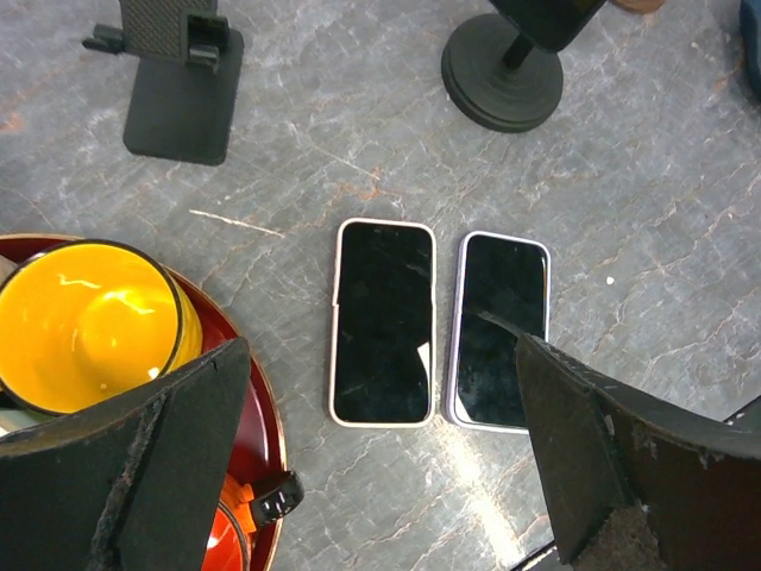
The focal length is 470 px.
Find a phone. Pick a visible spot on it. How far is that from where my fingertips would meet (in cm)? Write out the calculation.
Where the fingertips would meet: pixel (381, 345), depth: about 14.9 cm
Phone: pixel (384, 286), depth: about 34.3 cm
Forward = object depth - fingertip depth = 34.3 - 14.9 = 19.4 cm
Right of the fingertips: about 0.0 cm
Down from the fingertips: about -2.0 cm
Total distance = sqrt(forward^2 + right^2 + down^2) = sqrt(19.4^2 + 0.0^2 + (-2.0)^2) = 19.5 cm
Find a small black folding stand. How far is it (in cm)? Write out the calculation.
Location: (503, 82)
Edge pixels: (460, 25), (562, 71)
Size in the image = sqrt((562 - 460)^2 + (71 - 25)^2) = 112 px
Actual size: about 10.1 cm
Depth = focal length * actual size / size in the image = 470 * 10.1 / 112 = 42.4 cm
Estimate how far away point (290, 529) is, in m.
0.307
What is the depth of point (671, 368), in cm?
39.4
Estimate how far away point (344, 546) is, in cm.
31.1
